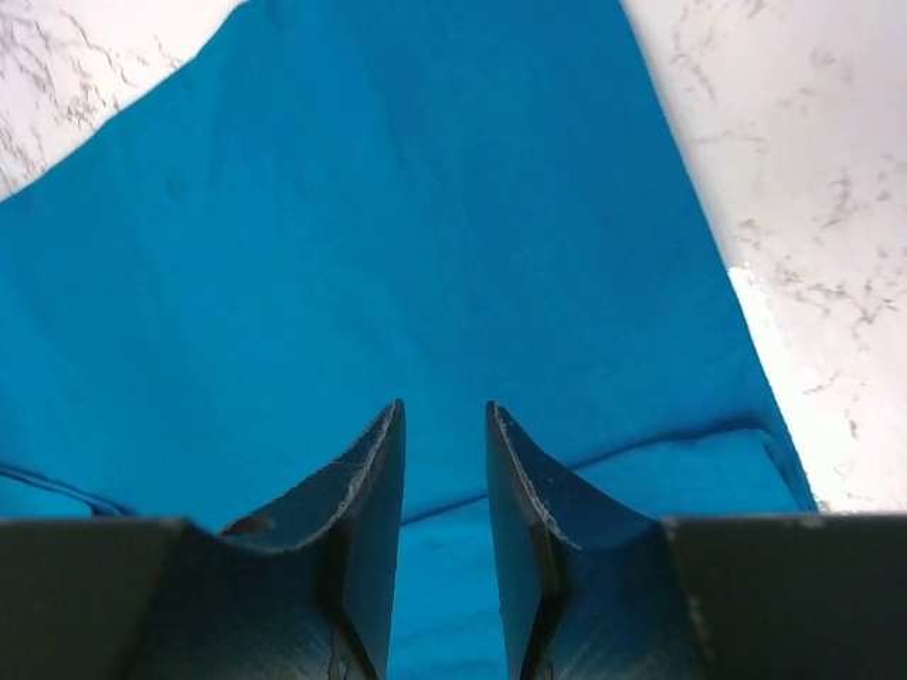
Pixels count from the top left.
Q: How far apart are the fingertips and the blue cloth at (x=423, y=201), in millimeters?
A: 128
